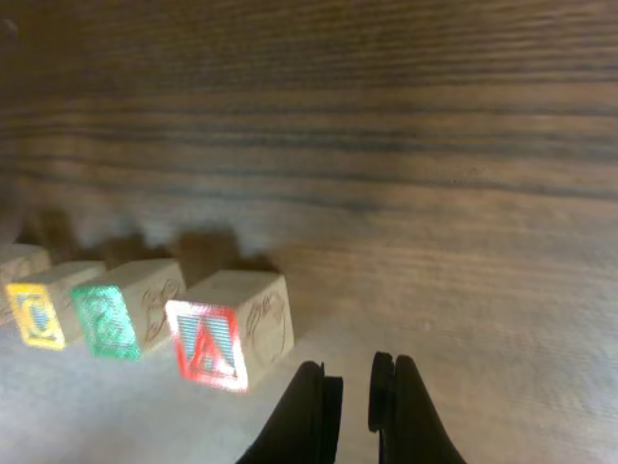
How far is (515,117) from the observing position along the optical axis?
0.11 metres

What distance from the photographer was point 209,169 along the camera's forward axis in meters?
0.16

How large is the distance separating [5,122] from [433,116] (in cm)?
20.6

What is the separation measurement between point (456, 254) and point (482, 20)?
6.4cm

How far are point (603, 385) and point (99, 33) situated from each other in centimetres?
21.2

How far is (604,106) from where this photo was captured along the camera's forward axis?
0.10 meters

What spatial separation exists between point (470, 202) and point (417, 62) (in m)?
0.04

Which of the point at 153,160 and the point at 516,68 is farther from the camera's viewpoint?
the point at 153,160

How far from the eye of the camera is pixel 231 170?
155mm

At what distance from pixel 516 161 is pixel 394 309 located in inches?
2.35

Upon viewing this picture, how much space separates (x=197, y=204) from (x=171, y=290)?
0.04 metres

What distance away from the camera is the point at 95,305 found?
162mm

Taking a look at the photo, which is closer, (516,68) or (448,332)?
(516,68)

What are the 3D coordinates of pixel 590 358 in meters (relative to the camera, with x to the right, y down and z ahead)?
(0.079, 0.036, 0.114)

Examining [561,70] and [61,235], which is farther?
[61,235]

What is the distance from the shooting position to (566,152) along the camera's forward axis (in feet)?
0.34

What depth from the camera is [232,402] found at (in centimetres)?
18.9

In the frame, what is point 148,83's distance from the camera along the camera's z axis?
0.16 metres

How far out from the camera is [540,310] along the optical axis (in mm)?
117

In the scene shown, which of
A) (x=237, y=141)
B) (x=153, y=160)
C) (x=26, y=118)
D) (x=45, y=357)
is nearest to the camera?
(x=237, y=141)

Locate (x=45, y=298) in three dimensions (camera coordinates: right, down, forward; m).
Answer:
(-0.109, 0.028, 0.179)

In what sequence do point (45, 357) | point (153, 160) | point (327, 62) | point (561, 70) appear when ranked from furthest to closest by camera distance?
point (45, 357) → point (153, 160) → point (327, 62) → point (561, 70)

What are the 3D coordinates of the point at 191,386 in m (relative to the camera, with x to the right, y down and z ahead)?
(-0.055, 0.073, 0.200)
